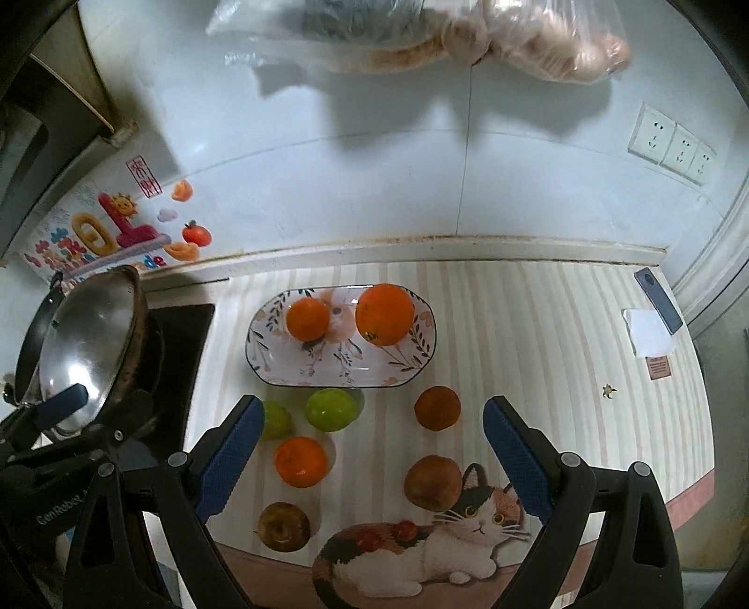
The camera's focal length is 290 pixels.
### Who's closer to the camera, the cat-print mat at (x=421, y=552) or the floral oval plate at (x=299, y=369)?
The cat-print mat.

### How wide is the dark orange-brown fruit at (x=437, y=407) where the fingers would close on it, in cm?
About 5.5 centimeters.

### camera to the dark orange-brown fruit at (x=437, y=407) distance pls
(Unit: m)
About 0.314 meters.

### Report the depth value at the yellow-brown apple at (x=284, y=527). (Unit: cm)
About 25.1 centimeters.

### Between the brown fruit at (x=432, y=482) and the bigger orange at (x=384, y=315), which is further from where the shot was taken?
The bigger orange.

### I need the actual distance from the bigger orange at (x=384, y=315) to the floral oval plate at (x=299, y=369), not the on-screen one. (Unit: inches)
About 5.8 inches.

